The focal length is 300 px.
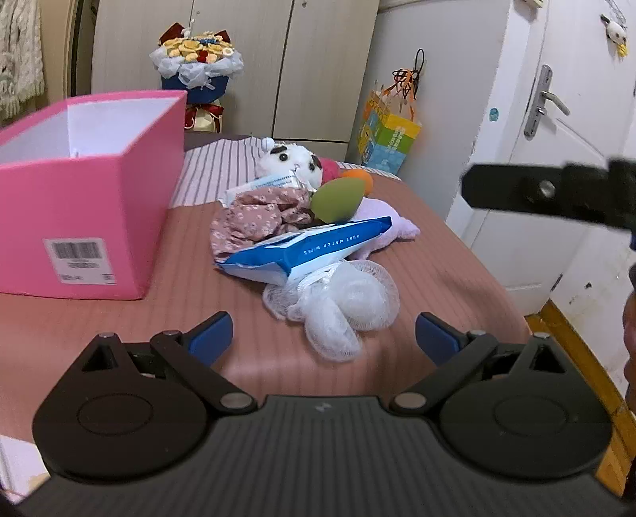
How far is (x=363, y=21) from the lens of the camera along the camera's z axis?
2.976ft

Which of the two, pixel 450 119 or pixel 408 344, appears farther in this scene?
pixel 450 119

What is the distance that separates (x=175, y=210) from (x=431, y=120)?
0.74 m

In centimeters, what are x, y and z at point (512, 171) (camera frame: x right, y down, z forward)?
(6.7, -2.6, 8.6)

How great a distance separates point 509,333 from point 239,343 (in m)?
0.24

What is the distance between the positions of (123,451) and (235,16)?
110.9cm

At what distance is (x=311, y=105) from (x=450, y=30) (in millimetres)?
607

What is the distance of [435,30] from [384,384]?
955mm

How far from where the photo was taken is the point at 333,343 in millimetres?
169

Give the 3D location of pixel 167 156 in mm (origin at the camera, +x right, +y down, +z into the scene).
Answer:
(-153, -89, 260)

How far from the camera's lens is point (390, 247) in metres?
0.32

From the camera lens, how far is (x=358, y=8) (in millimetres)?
865

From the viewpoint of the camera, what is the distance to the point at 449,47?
25.30 inches

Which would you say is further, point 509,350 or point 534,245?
point 534,245

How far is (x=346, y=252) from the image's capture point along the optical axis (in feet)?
0.72

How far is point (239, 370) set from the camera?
164 mm

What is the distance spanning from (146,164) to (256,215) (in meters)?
0.10

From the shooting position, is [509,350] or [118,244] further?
[118,244]

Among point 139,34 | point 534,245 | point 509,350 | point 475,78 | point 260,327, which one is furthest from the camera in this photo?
point 534,245

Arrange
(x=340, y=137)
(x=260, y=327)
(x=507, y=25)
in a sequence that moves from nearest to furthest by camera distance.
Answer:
(x=260, y=327)
(x=507, y=25)
(x=340, y=137)

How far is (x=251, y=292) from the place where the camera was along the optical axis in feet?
0.72

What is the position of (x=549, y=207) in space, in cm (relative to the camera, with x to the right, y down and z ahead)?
(7.7, -1.3, 7.8)

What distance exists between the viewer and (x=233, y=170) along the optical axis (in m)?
0.40
